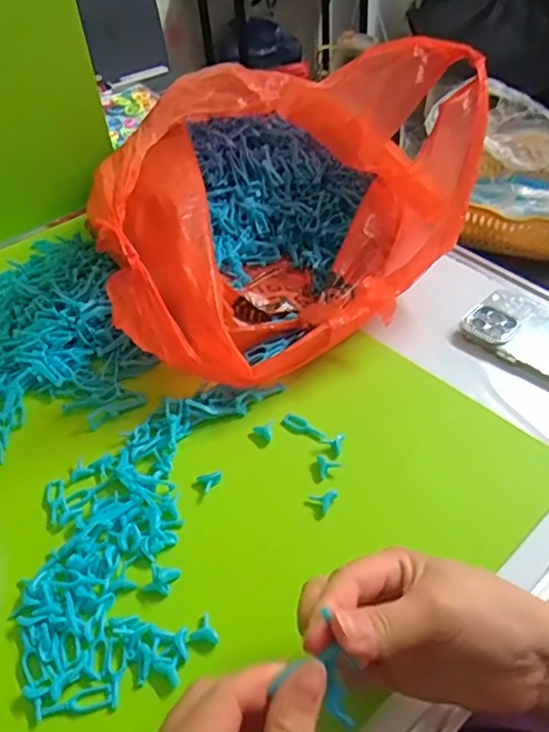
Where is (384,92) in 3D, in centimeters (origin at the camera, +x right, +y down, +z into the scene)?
(11.1, -27.5, 57.9)

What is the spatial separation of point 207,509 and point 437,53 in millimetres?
455

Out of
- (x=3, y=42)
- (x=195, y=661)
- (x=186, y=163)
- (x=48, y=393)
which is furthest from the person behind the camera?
(x=3, y=42)

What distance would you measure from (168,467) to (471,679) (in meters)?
0.248

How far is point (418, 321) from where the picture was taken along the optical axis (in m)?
0.549

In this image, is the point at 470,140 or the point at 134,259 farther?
the point at 470,140

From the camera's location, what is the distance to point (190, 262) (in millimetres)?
479

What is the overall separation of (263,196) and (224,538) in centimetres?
37.8

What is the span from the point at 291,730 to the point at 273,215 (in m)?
0.499

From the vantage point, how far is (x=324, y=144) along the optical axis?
0.653 meters

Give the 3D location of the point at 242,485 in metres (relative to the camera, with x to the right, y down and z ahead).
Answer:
(-0.024, 0.089, 0.432)

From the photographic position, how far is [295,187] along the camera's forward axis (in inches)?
24.81

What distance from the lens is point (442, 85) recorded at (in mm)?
949

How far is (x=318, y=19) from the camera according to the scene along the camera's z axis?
5.885ft

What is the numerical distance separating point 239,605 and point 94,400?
0.216 metres

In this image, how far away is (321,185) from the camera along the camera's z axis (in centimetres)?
63.2

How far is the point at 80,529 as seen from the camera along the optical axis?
40.1 cm

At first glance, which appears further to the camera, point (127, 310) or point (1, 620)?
point (127, 310)

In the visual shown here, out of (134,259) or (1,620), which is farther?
(134,259)

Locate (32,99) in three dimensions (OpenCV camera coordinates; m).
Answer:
(-0.312, -0.345, 0.745)

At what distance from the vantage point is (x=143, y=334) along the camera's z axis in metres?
0.463

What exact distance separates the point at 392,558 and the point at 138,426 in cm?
23.8

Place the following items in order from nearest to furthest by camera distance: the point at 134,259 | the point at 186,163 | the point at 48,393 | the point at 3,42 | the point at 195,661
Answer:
the point at 195,661 → the point at 134,259 → the point at 48,393 → the point at 186,163 → the point at 3,42
